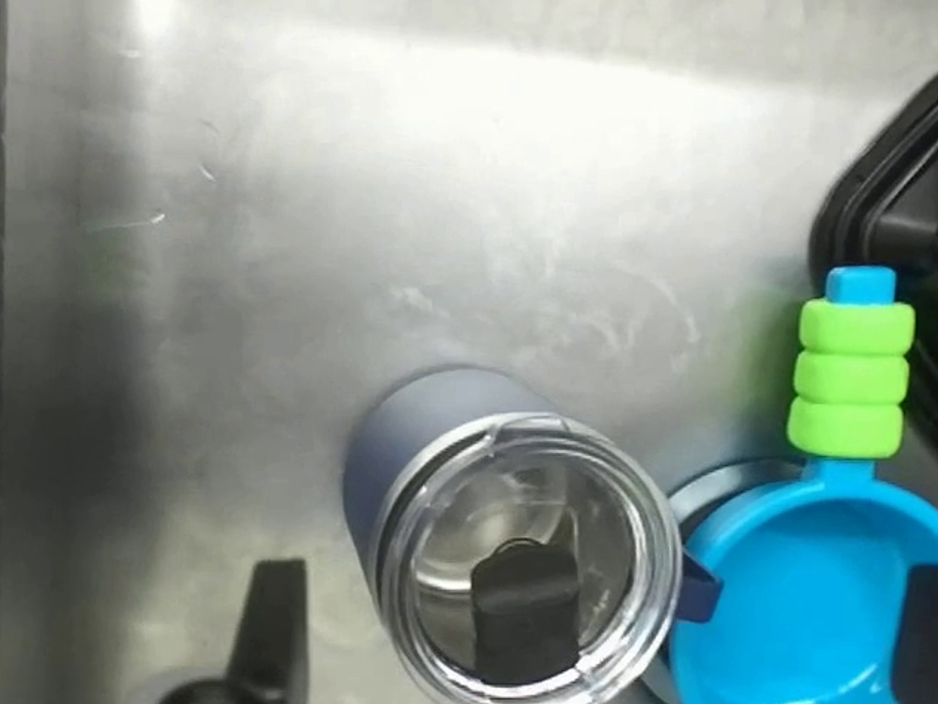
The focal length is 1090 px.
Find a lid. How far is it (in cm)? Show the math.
Pixel: (530, 565)
Endpoints: (405, 666), (651, 481)
Span in the image = √((651 - 405)² + (666 - 481)²) = 308 px
Real span ≈ 8.8 cm
Depth = focal length · real span / span in the image = 1090 · 8.8 / 308 = 31.1 cm
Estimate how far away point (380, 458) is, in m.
0.36
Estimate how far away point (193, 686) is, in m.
0.12
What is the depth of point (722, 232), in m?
0.40
